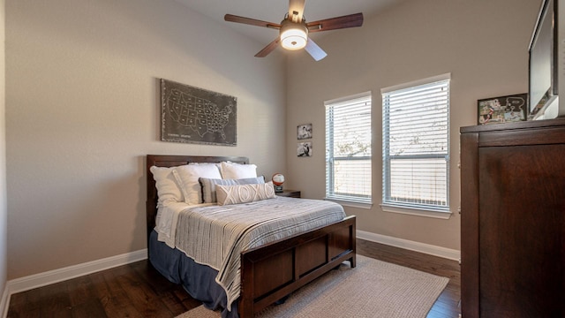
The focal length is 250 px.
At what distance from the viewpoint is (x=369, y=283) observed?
2262mm

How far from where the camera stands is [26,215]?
7.36 ft

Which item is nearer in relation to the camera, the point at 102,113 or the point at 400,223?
the point at 102,113

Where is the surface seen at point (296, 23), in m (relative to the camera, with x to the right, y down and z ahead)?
(0.12, -1.18, 2.16)

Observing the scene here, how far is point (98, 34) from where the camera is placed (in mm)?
2625

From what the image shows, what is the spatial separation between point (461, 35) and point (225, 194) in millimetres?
3139

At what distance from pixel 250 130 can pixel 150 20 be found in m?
1.94

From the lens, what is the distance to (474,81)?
2.72 m

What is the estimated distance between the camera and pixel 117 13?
108 inches

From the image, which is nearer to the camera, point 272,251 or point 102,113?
point 272,251

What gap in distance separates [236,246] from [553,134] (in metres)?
1.60

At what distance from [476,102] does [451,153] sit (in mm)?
589

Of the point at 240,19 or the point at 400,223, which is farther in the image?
the point at 400,223

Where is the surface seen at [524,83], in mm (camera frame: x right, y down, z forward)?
(2363, -736, 2424)

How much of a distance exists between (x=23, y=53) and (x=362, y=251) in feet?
13.2

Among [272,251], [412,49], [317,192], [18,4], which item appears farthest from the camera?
[317,192]

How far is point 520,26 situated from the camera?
2453 millimetres

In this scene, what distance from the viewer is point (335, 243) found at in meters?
2.40

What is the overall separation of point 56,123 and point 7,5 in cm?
104

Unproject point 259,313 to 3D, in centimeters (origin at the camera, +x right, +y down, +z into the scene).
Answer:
(-17, 115, 185)

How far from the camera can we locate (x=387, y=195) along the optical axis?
11.2 feet

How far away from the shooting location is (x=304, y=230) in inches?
82.0

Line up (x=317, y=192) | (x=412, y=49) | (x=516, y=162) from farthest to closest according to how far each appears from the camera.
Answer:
1. (x=317, y=192)
2. (x=412, y=49)
3. (x=516, y=162)
